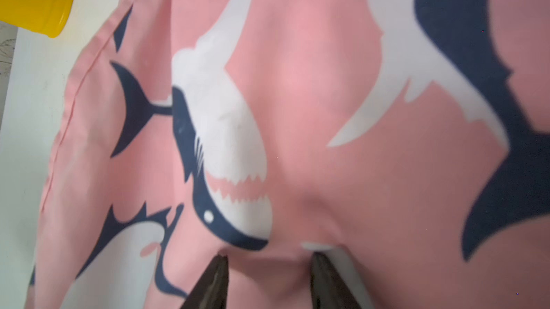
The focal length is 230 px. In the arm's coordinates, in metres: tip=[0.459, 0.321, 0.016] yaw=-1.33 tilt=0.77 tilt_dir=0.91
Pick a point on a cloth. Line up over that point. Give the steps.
Cloth: at (331, 91)
Where the gripper would land: (270, 265)
Offset right in the picture ≈ 0.029 m
Offset up in the picture ≈ 0.065 m
Picture right, in the arm's axes = (cos(yaw), sin(yaw)) = (cos(-1.33), sin(-1.33)) = (0.238, -0.971)
Picture up, in the arm's axes = (-sin(yaw), cos(yaw)) = (0.971, 0.238)
Move = offset right × picture right + offset up × picture up = 0.029 × (0.238, -0.971) + 0.065 × (0.971, 0.238) = (0.070, -0.013) m
Target = tip + move = (0.459, 0.321) + (0.070, -0.013) = (0.529, 0.308) m
Distance to move = √(0.070² + (-0.013)²) = 0.071 m
Lined up before the move (within 0.02 m)? 0.071 ≥ 0.02, so no
